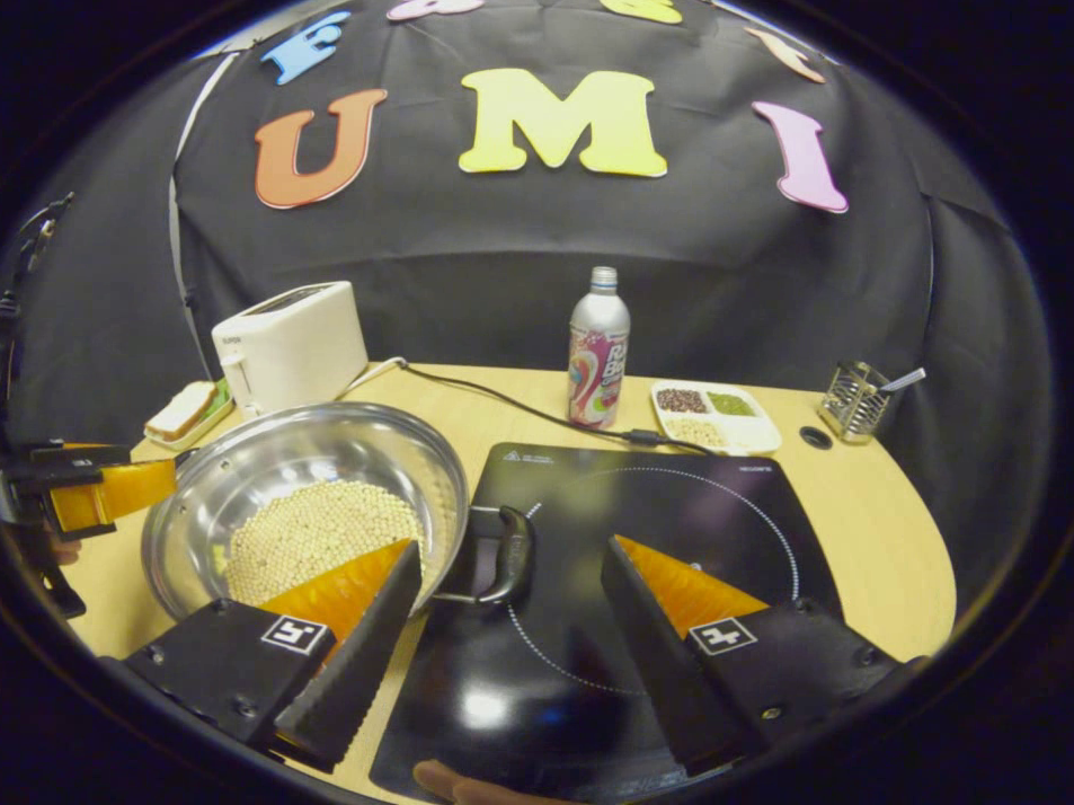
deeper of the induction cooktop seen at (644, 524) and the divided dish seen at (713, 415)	divided dish
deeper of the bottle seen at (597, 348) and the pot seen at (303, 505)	bottle
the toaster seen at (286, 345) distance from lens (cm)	37.6
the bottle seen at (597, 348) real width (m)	0.064
